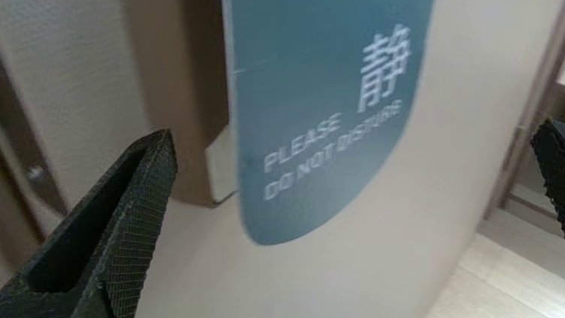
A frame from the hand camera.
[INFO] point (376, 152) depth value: 7.4 inches.
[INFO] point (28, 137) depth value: 5.9 inches.
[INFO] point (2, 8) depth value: 5.0 inches.
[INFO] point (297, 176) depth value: 6.1 inches.
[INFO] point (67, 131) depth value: 6.2 inches.
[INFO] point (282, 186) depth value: 5.9 inches.
